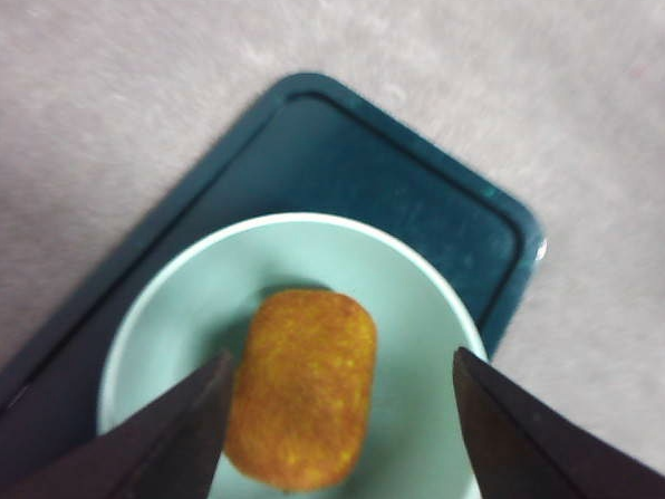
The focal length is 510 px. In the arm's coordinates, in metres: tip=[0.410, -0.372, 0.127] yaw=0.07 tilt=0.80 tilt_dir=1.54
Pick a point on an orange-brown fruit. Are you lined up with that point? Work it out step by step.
Orange-brown fruit: pixel (301, 387)
Spot straight below the gripper: (332, 396)
Offset right in the image ≈ -0.010 m
Offset up in the image ≈ 0.003 m
Image right, in the arm's axes = (cos(yaw), sin(yaw)) = (cos(0.07), sin(0.07)) = (0.998, 0.070)
Image up, in the arm's axes = (-sin(yaw), cos(yaw)) = (-0.070, 0.998)
Move = offset right * image right + offset up * image up = -0.010 * (0.998, 0.070) + 0.003 * (-0.070, 0.998) = (-0.010, 0.002) m
Target = tip + move = (0.410, -0.372) + (-0.010, 0.002) = (0.400, -0.370) m
Distance to move = sqrt((-0.010)^2 + 0.002^2) = 0.010 m
Lined up (within 0.02 m)? 0.010 < 0.02, so yes
